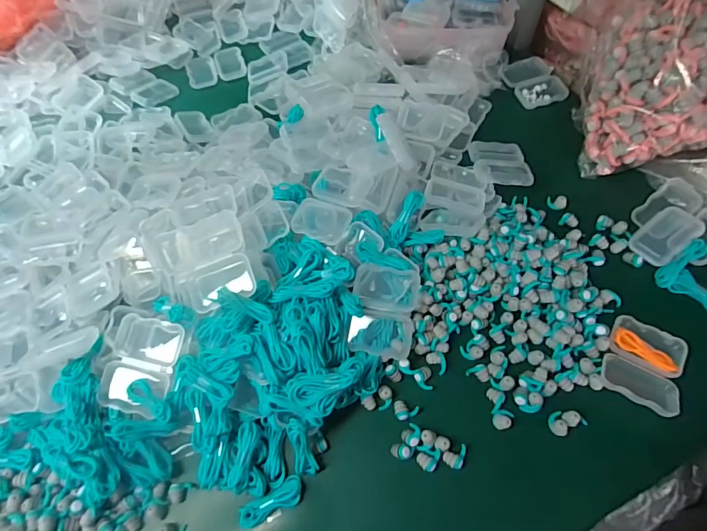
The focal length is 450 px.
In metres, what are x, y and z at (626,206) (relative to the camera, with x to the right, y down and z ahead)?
(0.272, -0.059, 0.459)

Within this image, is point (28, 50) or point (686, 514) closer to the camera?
point (28, 50)

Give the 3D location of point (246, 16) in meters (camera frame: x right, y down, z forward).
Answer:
(-0.152, -0.354, 0.627)

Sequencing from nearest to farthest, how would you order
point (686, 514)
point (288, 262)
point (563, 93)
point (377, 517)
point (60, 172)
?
point (377, 517) → point (288, 262) → point (60, 172) → point (563, 93) → point (686, 514)

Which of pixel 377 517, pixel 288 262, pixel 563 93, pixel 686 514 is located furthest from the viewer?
pixel 686 514

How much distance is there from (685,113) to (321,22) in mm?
421

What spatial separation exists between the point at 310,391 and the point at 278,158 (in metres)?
0.247

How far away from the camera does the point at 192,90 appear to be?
0.577 m

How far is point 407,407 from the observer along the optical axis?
369 millimetres

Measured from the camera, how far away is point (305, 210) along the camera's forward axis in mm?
411

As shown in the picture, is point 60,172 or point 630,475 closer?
point 630,475

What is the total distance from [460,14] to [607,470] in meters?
0.523

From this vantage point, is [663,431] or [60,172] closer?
[663,431]

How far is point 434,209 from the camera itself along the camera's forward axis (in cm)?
44.2

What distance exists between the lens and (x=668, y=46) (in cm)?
43.2

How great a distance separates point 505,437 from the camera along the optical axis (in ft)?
1.166

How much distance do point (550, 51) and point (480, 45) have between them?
178 mm

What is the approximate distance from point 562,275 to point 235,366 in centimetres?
28.9

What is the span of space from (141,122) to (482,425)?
1.612 feet

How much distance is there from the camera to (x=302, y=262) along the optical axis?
396mm

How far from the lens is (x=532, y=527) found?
1.067 feet

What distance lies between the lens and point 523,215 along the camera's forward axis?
44.0 centimetres

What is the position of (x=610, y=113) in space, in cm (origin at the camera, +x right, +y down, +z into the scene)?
(25.8, -15.3, 46.1)
